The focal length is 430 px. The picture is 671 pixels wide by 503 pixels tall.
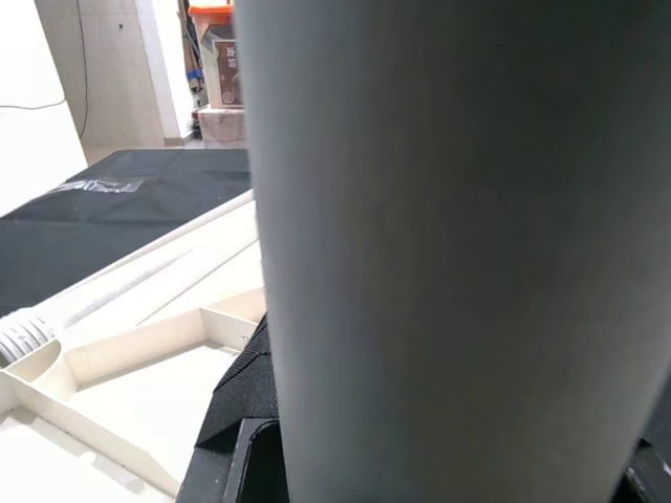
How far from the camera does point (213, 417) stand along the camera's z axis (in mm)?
66

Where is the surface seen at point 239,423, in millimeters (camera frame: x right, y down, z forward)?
(-15, 27, 64)

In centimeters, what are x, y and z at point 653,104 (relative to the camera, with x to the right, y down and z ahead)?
(2.9, -1.3, 3.9)

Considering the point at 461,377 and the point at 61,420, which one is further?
the point at 61,420

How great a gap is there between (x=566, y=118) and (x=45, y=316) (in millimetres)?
373

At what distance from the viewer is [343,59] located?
4.1 centimetres

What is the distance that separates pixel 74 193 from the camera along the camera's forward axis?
699 millimetres

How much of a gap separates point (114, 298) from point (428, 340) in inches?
14.22

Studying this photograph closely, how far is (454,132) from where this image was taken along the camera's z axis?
0.040m

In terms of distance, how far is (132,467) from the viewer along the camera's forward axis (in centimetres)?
23.7

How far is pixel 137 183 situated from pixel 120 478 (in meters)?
0.593

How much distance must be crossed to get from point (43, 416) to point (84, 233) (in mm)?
344

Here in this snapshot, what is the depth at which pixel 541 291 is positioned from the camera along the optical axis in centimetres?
4.6

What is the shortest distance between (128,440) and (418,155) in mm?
257

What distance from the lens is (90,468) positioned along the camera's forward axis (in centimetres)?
23.6

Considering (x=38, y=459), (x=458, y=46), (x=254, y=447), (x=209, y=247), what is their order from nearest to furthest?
(x=458, y=46)
(x=254, y=447)
(x=38, y=459)
(x=209, y=247)

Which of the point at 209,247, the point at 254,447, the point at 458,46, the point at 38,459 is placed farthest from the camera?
the point at 209,247

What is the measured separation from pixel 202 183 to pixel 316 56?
711 millimetres

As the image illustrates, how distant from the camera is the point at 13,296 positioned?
1.406 ft

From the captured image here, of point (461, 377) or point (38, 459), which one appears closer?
point (461, 377)

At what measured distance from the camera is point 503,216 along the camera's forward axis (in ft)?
0.139

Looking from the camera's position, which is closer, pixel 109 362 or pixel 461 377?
pixel 461 377

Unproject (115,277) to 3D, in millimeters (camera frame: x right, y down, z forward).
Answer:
(-195, 26, 374)
